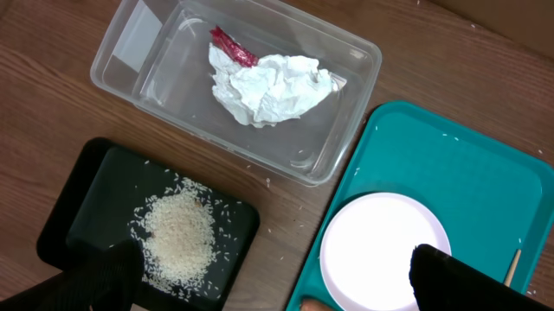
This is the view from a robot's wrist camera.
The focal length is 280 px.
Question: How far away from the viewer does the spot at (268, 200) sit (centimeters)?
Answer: About 42.5 centimeters

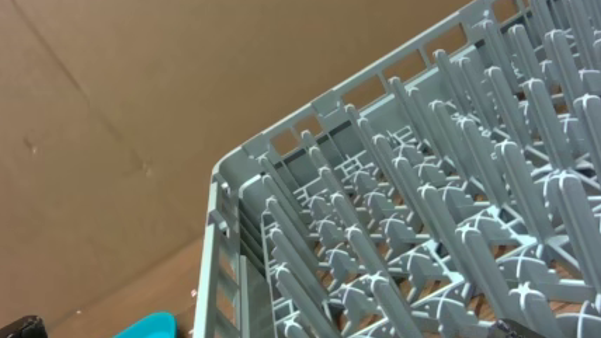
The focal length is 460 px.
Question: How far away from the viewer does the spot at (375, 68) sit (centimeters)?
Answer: About 50.7 centimeters

